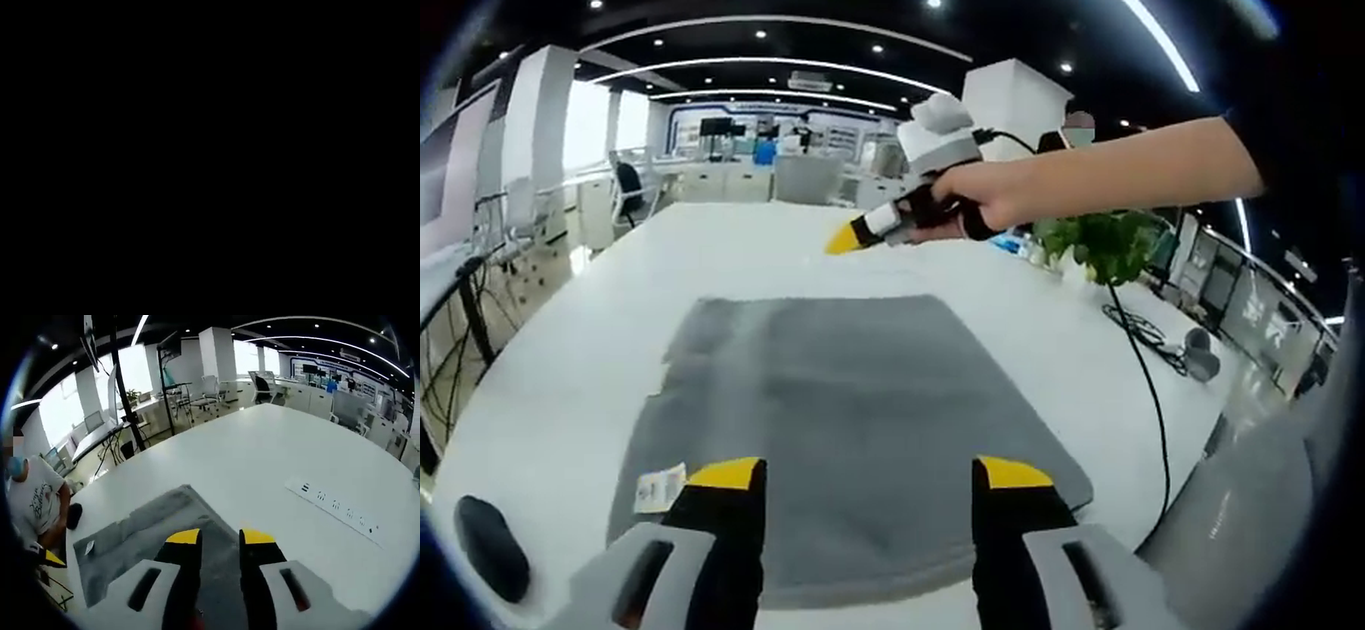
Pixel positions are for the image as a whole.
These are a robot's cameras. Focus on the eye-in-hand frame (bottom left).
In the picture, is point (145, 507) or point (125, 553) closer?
point (125, 553)

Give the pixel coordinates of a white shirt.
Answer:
[32,499]

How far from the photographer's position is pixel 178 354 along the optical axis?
1.090m

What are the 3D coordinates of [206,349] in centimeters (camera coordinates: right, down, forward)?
(-31.9, -359.5, 308.1)

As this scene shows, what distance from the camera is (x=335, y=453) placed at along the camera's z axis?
33.0cm

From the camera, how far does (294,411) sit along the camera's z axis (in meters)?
0.666

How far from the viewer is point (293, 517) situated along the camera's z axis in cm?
21.1

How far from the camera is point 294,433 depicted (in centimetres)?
44.8

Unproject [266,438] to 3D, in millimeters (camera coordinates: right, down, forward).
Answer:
(165, -102, 440)

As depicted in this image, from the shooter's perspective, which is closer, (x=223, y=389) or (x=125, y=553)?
(x=125, y=553)

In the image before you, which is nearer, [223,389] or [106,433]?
[106,433]

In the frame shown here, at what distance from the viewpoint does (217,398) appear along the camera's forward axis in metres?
2.774

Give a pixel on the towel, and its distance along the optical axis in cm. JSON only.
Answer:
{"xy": [151, 528], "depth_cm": 22.5}

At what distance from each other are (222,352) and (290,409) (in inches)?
153.11

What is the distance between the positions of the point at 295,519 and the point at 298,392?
2.508m

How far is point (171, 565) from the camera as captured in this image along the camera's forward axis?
5.0cm

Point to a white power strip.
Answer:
[335,506]

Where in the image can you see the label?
[89, 546]

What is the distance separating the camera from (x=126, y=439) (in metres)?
1.869

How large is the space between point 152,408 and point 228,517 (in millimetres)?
1959

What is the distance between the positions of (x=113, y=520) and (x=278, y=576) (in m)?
0.338
